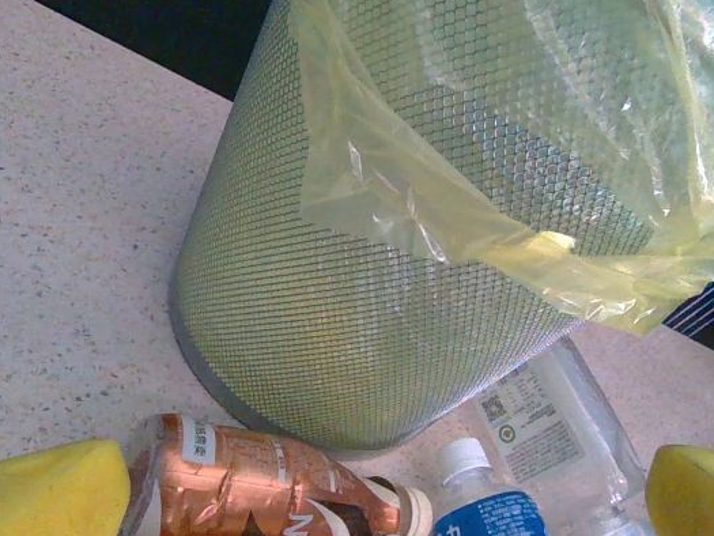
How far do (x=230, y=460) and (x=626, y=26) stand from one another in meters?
0.20

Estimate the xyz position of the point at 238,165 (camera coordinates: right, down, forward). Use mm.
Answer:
(-55, -48, 249)

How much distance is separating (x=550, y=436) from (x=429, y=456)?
83mm

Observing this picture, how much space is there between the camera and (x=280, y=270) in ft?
0.79

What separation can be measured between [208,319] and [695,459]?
0.821 ft

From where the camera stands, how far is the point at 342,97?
15.6 cm

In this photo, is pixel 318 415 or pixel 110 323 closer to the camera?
pixel 318 415

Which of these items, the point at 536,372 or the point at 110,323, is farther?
the point at 536,372

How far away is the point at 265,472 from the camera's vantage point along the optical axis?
0.23 m

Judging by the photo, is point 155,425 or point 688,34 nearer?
point 688,34

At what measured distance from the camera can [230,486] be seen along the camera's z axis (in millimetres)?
214

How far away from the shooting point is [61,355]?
279 millimetres

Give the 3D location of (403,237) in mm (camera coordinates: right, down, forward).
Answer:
(15, -10, 177)

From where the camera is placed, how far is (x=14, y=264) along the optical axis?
0.30 m

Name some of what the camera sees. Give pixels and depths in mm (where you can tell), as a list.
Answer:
- clear bottle (541, 426)
- shiny brown bottle (235, 495): 214 mm

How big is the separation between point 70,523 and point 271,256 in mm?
168

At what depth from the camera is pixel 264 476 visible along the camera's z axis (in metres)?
0.23

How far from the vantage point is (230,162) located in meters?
0.26
